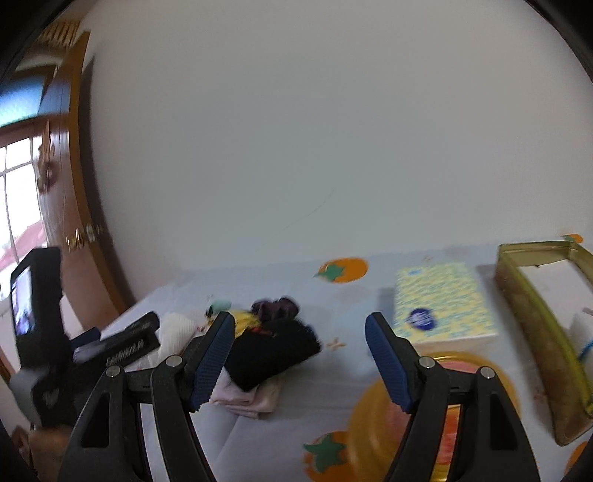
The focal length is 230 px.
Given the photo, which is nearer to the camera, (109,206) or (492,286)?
(492,286)

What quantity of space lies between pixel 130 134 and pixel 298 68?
1.720 feet

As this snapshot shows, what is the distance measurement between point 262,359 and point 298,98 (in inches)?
16.05

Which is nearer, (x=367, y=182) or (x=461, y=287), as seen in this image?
(x=461, y=287)

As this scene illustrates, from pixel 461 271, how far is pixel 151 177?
68.9 centimetres

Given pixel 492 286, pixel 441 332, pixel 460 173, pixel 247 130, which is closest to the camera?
pixel 441 332

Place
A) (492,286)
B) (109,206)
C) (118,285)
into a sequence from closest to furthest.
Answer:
(492,286), (109,206), (118,285)

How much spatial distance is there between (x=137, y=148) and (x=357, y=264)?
0.66 meters

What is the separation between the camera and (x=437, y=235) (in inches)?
14.68

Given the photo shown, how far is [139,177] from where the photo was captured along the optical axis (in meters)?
0.51

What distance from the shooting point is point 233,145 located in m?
0.41

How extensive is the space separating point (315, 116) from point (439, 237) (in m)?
0.32

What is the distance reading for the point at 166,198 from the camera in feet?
1.68

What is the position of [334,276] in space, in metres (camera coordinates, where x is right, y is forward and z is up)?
(0.058, 0.374, -0.038)

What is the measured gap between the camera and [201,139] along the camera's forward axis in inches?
16.66

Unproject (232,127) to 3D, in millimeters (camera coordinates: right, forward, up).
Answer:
(-134, 397, 255)

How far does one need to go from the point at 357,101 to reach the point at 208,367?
415mm

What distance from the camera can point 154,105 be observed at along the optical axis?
41.2cm

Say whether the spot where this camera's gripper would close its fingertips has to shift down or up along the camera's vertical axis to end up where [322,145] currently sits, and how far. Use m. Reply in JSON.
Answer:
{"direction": "up", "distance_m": 0.227}

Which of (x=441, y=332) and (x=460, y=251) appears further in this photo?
(x=460, y=251)

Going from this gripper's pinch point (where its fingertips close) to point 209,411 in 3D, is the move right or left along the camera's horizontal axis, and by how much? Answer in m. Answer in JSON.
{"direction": "left", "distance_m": 0.083}

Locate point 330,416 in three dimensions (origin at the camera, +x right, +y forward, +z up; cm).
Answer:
(2.5, 14.3, -12.7)

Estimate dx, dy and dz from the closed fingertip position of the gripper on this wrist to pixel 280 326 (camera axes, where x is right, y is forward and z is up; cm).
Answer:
(-2.0, 8.6, -3.6)

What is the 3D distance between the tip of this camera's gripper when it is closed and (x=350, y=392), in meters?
0.10

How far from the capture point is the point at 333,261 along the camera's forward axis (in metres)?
0.43

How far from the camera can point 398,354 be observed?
0.244 feet

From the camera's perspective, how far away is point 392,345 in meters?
0.08
